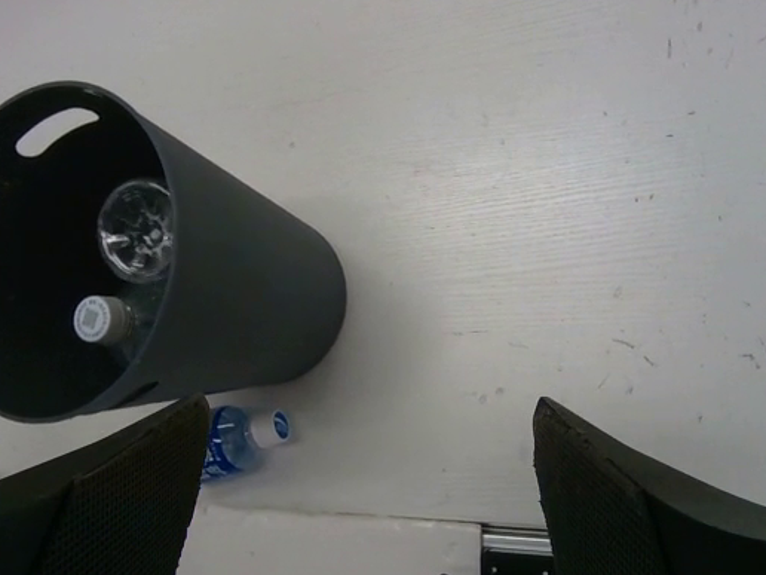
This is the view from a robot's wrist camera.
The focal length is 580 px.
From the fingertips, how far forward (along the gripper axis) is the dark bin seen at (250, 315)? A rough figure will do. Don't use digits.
One hundred sixty-four millimetres.
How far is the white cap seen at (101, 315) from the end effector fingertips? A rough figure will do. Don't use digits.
Two hundred seventy-eight millimetres.
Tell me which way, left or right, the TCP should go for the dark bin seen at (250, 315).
Left.
